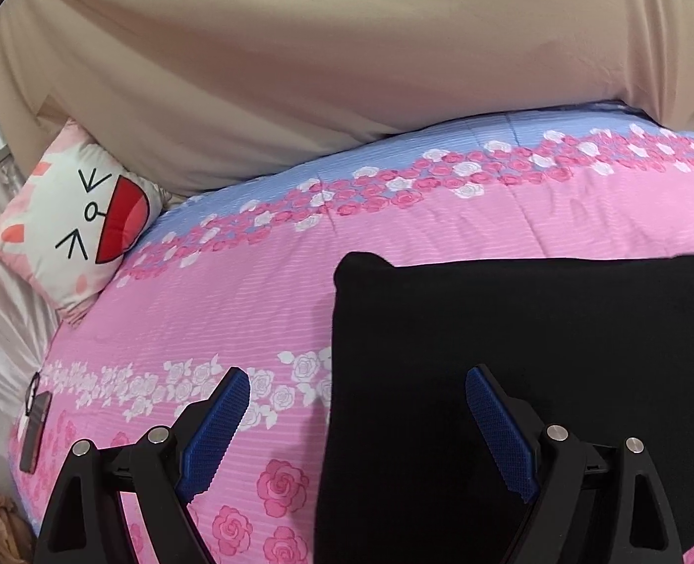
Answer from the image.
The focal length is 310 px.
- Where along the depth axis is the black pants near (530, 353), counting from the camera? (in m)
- 0.152 m
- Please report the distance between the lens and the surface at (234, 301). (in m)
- 0.300 m
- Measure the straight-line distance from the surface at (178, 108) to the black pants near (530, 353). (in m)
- 0.560 m
